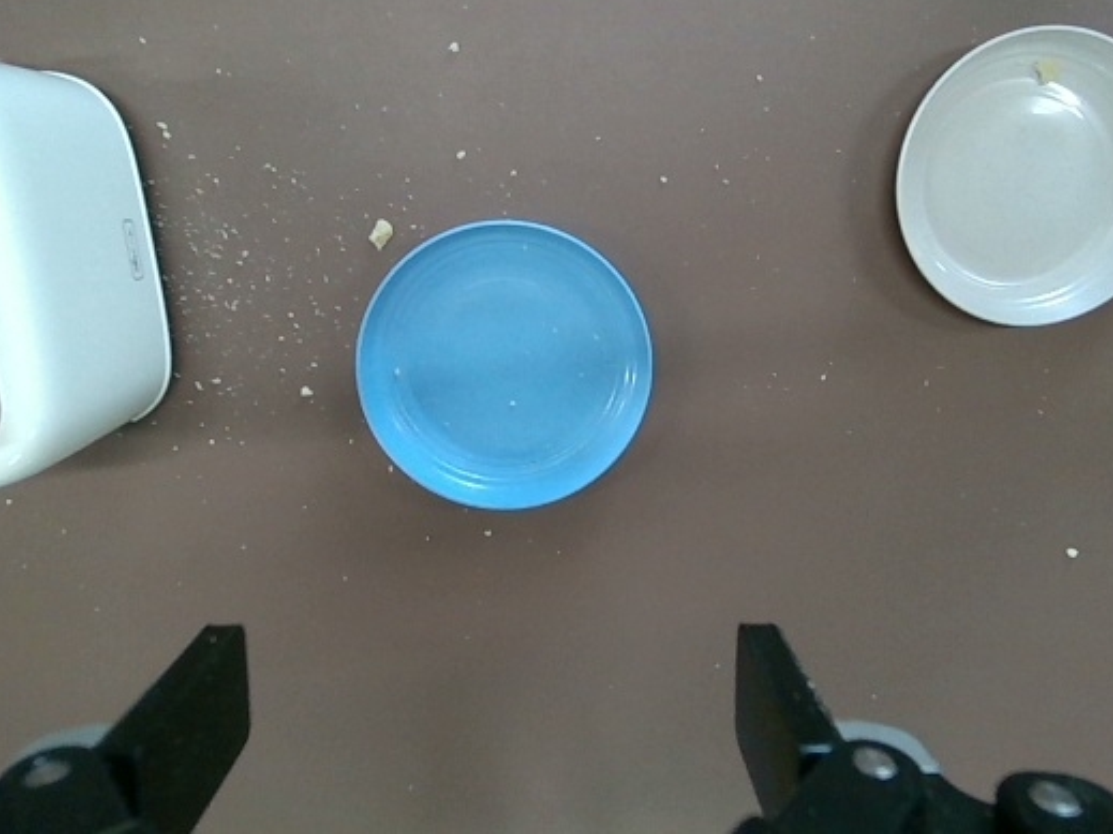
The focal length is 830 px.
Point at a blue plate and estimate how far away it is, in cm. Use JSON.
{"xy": [505, 367], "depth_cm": 57.6}
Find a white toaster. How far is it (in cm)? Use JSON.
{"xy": [22, 153], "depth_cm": 41.5}
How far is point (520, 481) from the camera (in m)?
0.582
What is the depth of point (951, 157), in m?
0.559
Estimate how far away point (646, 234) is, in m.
0.570
